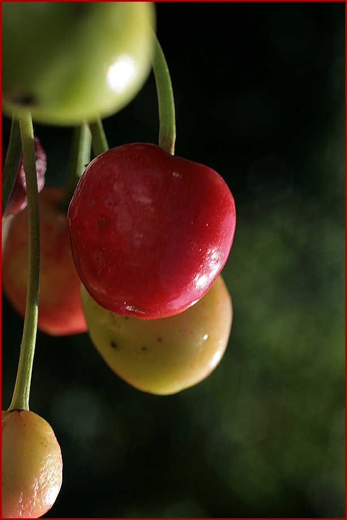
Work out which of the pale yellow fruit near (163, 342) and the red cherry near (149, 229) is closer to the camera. The red cherry, by the look of it.
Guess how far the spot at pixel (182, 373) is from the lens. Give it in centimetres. 11.2 centimeters from the camera.
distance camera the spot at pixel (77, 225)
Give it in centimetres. Somewhere near 8.6 centimeters.
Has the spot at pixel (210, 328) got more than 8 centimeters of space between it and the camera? yes
